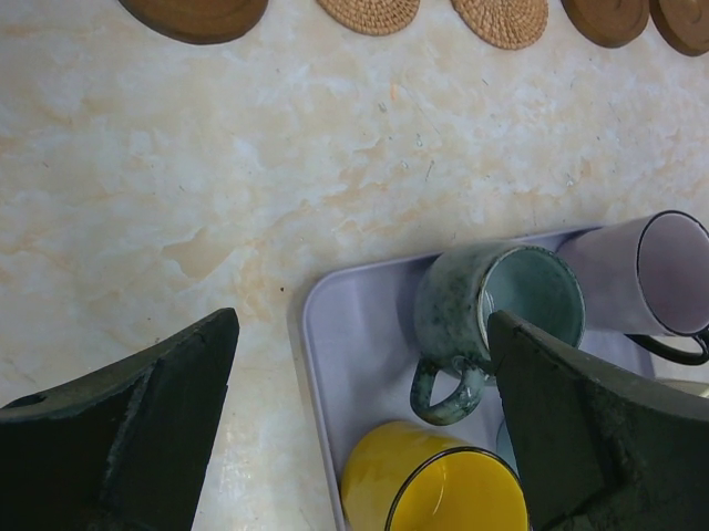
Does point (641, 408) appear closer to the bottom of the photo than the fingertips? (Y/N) Y.
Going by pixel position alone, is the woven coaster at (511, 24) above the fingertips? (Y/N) Y.
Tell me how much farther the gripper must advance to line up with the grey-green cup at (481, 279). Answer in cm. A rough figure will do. Approximately 7 centimeters.
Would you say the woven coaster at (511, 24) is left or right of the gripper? Right.
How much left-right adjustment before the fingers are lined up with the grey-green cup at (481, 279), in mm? Right by 66 millimeters.
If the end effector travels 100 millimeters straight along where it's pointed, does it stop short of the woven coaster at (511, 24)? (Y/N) Y.
